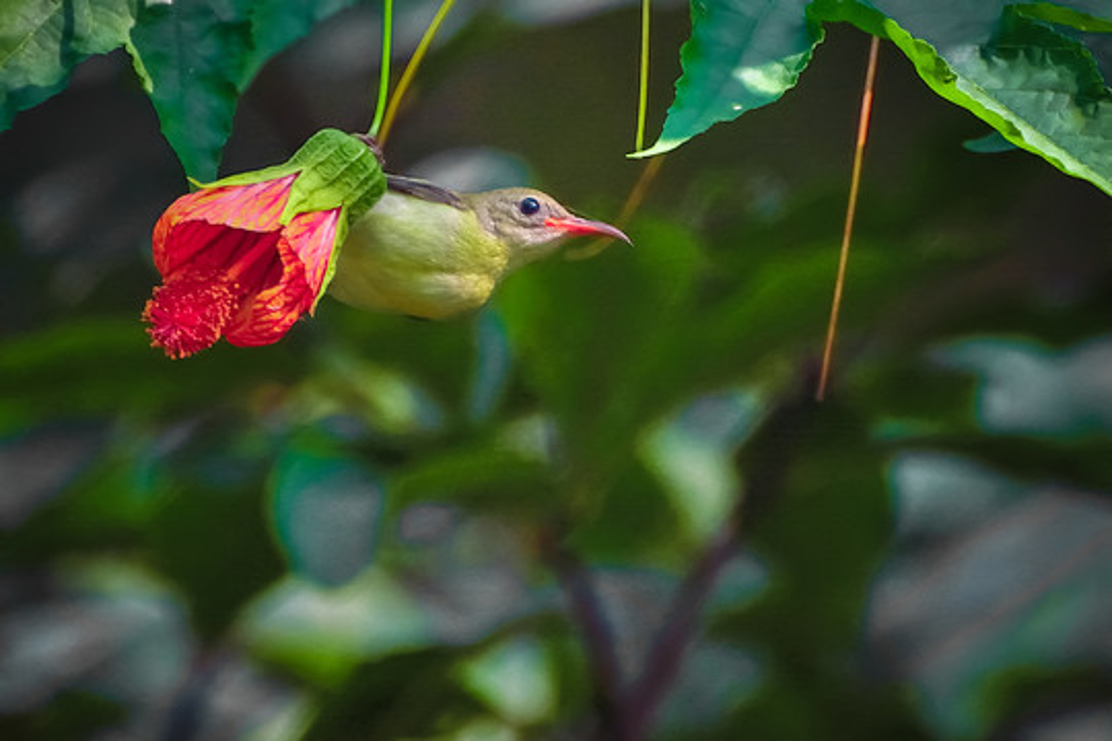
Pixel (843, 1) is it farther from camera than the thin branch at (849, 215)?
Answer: No.
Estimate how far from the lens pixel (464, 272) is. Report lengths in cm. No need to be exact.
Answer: About 23 centimetres.
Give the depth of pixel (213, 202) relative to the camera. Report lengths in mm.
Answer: About 214 millimetres.
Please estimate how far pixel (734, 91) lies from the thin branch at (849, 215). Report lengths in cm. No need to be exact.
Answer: About 9 centimetres.
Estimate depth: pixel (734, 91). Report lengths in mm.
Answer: About 215 millimetres.
